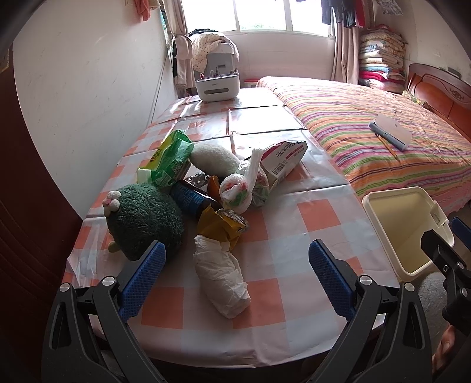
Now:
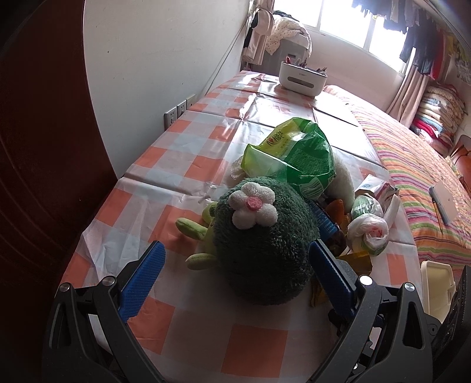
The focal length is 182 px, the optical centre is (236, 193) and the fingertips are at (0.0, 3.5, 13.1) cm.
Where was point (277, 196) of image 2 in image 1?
[122, 193]
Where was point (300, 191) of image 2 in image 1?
[156, 183]
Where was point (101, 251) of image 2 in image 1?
[78, 264]
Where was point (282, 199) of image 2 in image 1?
[126, 194]
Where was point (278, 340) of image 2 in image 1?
[177, 296]
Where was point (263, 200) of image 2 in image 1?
[112, 198]
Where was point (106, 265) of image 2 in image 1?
[80, 271]
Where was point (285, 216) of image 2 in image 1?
[125, 203]
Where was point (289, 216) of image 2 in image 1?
[128, 202]
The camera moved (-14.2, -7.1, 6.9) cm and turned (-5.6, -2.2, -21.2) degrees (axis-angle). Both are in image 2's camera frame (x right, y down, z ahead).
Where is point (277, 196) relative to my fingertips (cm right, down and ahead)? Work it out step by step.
Same point in image 1: (122, 193)
Lens distortion: too large to triangulate
Depth by eye ≈ 12.5 cm
Right of the camera = (x - centre x) · depth / focal length = (277 - 236) · 12.5 / 182 = 2.8 cm
Down from the camera = (y - centre y) · depth / focal length = (196 - 193) · 12.5 / 182 = 0.2 cm
Offset = (right, down, depth) - fingertips = (2.8, 0.2, 12.5) - (0.0, 3.5, 13.1) = (2.8, -3.3, -0.6) cm
Is that point where the fingertips would close? no
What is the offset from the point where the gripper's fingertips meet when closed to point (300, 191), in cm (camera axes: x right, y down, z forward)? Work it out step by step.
Same point in image 1: (156, 183)
Lens distortion: too large to triangulate
Depth by eye ≈ 16.2 cm
Right of the camera ≈ 6.0 cm
Down from the camera ≈ -0.3 cm
Offset = (right, down, depth) - fingertips = (6.0, -0.3, 16.2) - (0.0, 3.5, 13.1) = (6.0, -3.8, 3.1) cm
Is that point where the fingertips would close? no
